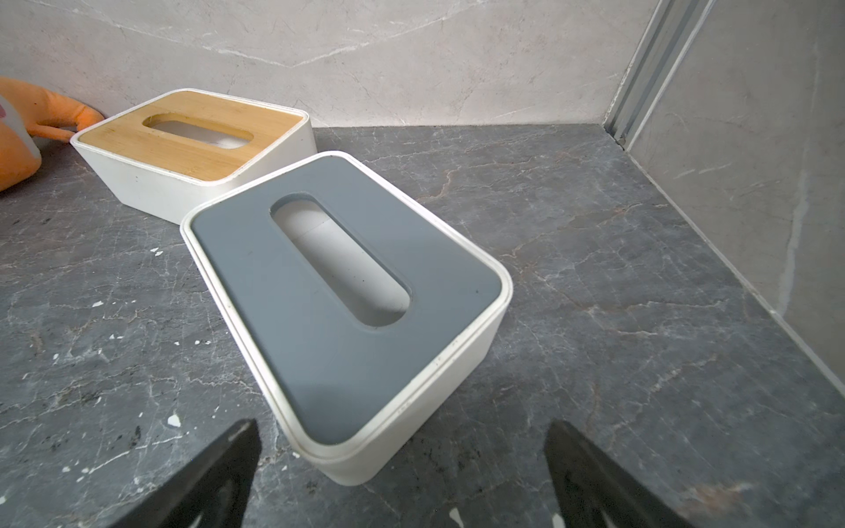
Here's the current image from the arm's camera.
<question>Tell me the sideways offset of the grey lid at (341, 365) relative to the end effector. [m] Number only. Positive means right.</question>
<answer>-0.029</answer>
<question>Going 0.058 meters along the direction the fingers point: short of the grey lid at (341, 365) still?</question>
<answer>No.</answer>
